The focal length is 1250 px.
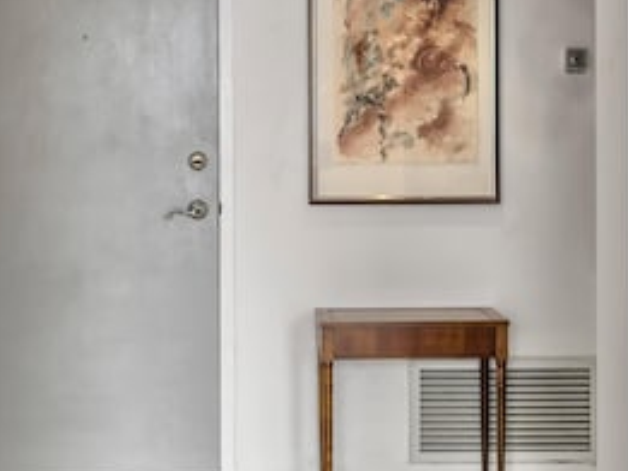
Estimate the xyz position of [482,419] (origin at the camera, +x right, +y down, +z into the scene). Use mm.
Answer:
(582, 636, 4401)

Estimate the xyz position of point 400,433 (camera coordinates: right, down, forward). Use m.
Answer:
(0.30, 0.70, 4.46)

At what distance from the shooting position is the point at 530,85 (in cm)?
444

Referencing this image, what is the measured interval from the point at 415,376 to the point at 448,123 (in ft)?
2.93

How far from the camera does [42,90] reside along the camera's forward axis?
4.36 meters

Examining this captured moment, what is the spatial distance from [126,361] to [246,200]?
71cm

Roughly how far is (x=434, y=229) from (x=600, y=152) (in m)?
1.69

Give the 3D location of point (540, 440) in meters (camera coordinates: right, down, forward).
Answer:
(0.80, 0.73, 4.51)

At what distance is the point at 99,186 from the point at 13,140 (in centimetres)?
34

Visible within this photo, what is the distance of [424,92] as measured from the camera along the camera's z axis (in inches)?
172

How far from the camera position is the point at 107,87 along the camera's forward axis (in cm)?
437

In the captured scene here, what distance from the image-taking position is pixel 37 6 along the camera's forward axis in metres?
4.34

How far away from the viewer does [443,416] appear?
14.6 ft

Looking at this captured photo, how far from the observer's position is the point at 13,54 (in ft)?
14.3

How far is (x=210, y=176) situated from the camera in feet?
14.4

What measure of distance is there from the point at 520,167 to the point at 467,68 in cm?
40

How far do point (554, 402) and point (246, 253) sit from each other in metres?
1.21

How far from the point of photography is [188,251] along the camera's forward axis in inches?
174
